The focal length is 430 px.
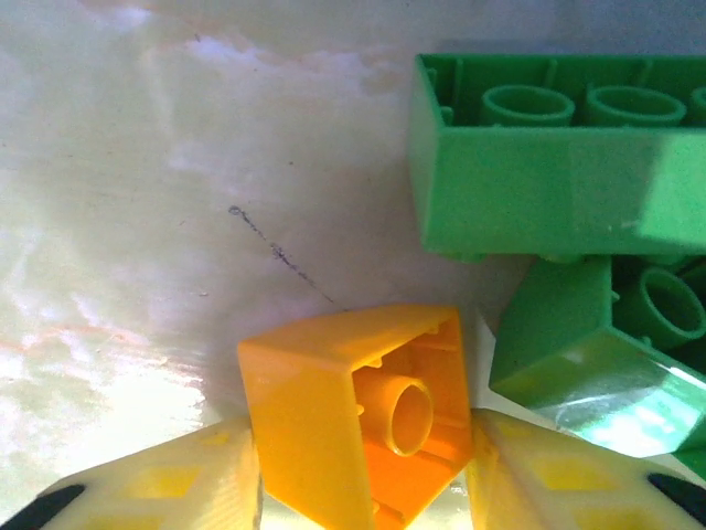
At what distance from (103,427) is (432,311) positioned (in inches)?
3.06

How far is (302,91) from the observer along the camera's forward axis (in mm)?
85

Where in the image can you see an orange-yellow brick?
[359, 424]

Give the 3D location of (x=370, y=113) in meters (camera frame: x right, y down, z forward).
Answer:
(0.003, -0.030, 0.085)

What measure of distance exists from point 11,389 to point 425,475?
0.300ft

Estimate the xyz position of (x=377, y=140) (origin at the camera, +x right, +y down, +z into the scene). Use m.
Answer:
(0.004, -0.025, 0.086)

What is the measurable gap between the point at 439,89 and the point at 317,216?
3.4 centimetres

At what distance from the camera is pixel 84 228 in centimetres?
8.9

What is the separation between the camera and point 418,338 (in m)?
0.086

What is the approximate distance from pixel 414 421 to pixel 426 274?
1.15 inches

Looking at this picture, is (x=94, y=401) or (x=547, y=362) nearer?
(x=547, y=362)

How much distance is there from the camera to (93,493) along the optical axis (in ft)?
0.203

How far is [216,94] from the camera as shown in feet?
0.279

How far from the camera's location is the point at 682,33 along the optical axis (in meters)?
0.082

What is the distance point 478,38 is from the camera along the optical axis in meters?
0.083

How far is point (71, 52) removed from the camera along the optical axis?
0.277 ft

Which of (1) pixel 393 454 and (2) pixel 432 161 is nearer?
(2) pixel 432 161
